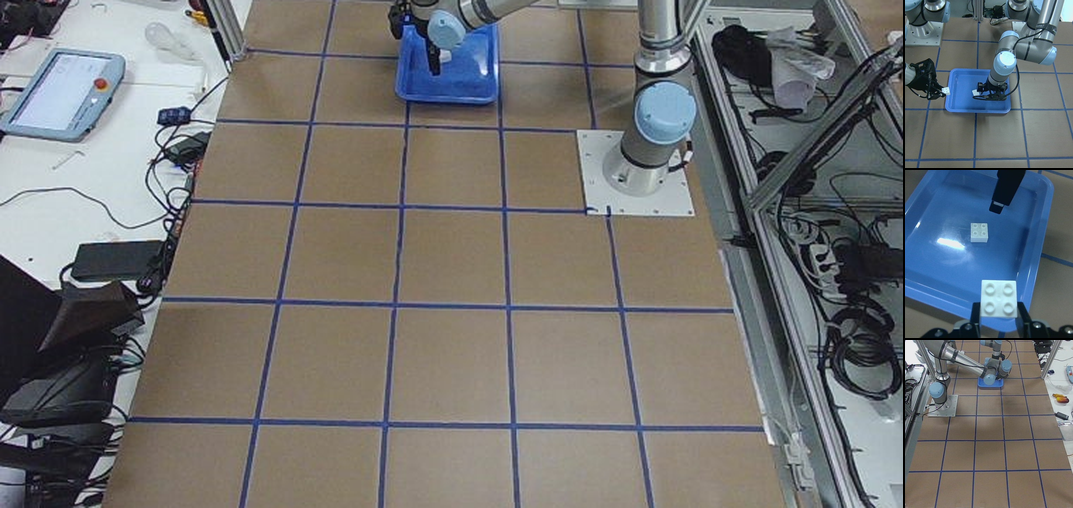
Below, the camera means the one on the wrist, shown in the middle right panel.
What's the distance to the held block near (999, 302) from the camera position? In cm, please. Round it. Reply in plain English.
The z-distance from the camera to the held block near (999, 302) is 14 cm.

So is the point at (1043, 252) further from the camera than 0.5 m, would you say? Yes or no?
no

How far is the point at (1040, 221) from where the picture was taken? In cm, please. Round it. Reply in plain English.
Along the camera's viewing axis, the point at (1040, 221) is 32 cm out.

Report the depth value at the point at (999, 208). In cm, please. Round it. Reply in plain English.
The distance from the camera to the point at (999, 208) is 26 cm.

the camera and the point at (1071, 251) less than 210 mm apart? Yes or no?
no

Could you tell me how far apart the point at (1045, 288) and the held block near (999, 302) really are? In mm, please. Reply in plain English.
The straight-line distance between the point at (1045, 288) and the held block near (999, 302) is 183 mm.

